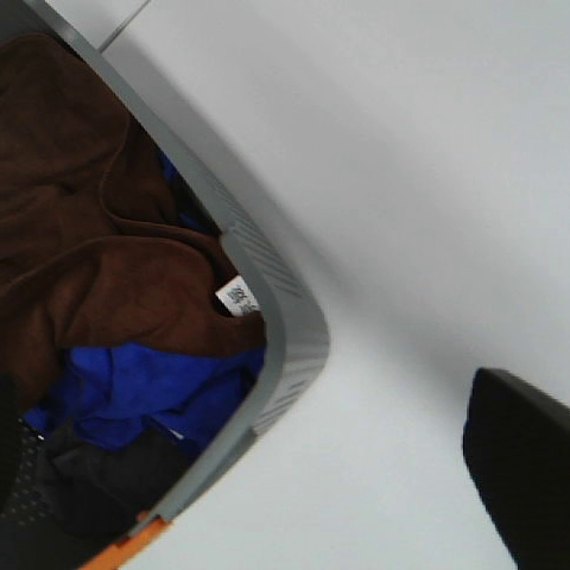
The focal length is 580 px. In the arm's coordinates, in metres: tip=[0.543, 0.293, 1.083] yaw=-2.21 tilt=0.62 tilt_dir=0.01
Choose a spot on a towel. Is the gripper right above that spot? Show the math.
Towel: pixel (44, 227)
Spot straight below the gripper: (413, 354)
Gap right in the image ≈ -0.258 m
Gap up in the image ≈ 0.091 m
Image right, in the arm's axes = (cos(yaw), sin(yaw)) = (cos(-2.21), sin(-2.21)) = (-0.597, -0.803)
Image up, in the arm's axes = (-sin(yaw), cos(yaw)) = (0.803, -0.597)
Move = gap right × image right + gap up × image up = -0.258 × (-0.597, -0.803) + 0.091 × (0.803, -0.597) = (0.227, 0.153) m
Goal = tip + move = (0.543, 0.293) + (0.227, 0.153) = (0.770, 0.446) m
Length of the move = √(0.227² + 0.153²) = 0.274 m
Lined up (within 0.02 m)? 0.274 ≥ 0.02, so no
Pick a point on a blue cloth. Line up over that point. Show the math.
Blue cloth: pixel (150, 385)
Spot straight below the gripper: (413, 354)
Gap right in the image ≈ -0.175 m
Gap up in the image ≈ -0.024 m
Image right, in the arm's axes = (cos(yaw), sin(yaw)) = (cos(-2.21), sin(-2.21)) = (-0.597, -0.803)
Image up, in the arm's axes = (-sin(yaw), cos(yaw)) = (0.803, -0.597)
Move = gap right × image right + gap up × image up = -0.175 × (-0.597, -0.803) + (-0.024) × (0.803, -0.597) = (0.085, 0.155) m
Goal = tip + move = (0.543, 0.293) + (0.085, 0.155) = (0.628, 0.448) m
Length of the move = √(0.085² + 0.155²) = 0.177 m
Lined up already (within 0.02 m)? 0.177 ≥ 0.02, so no
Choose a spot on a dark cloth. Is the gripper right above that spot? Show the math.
Dark cloth: pixel (102, 475)
Spot straight below the gripper: (413, 354)
Gap right in the image ≈ -0.209 m
Gap up in the image ≈ -0.089 m
Image right, in the arm's axes = (cos(yaw), sin(yaw)) = (cos(-2.21), sin(-2.21)) = (-0.597, -0.803)
Image up, in the arm's axes = (-sin(yaw), cos(yaw)) = (0.803, -0.597)
Move = gap right × image right + gap up × image up = -0.209 × (-0.597, -0.803) + (-0.089) × (0.803, -0.597) = (0.053, 0.221) m
Goal = tip + move = (0.543, 0.293) + (0.053, 0.221) = (0.596, 0.514) m
Length of the move = √(0.053² + 0.221²) = 0.227 m
Lined up (within 0.02 m)? 0.227 ≥ 0.02, so no
